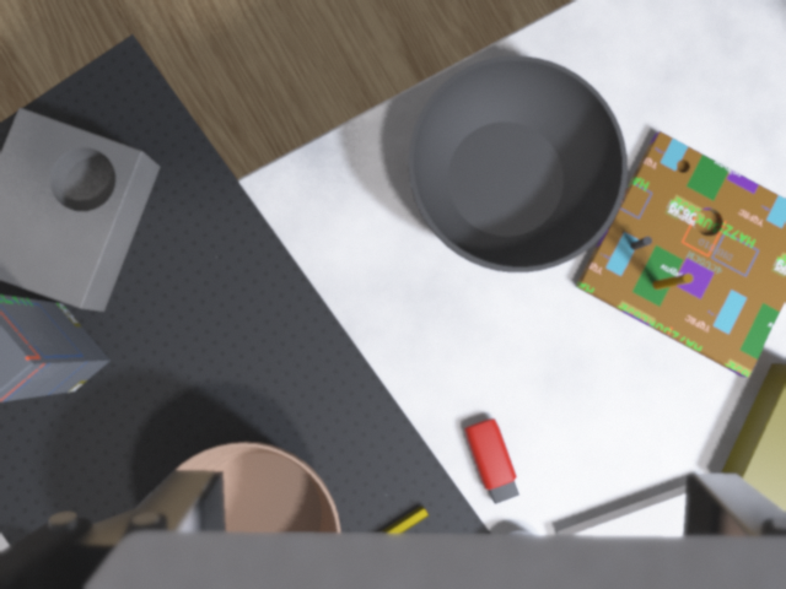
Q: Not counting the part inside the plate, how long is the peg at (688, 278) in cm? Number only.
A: 5
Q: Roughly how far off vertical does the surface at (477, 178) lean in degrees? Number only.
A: 90
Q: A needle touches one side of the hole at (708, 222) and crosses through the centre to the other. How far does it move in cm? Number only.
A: 2
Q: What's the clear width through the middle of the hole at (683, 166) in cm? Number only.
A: 1
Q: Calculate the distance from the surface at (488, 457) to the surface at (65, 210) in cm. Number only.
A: 29
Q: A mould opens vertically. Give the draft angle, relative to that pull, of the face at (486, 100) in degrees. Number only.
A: 43
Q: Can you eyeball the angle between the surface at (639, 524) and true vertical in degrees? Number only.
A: 90
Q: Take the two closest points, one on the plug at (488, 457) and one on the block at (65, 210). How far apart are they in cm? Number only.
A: 23
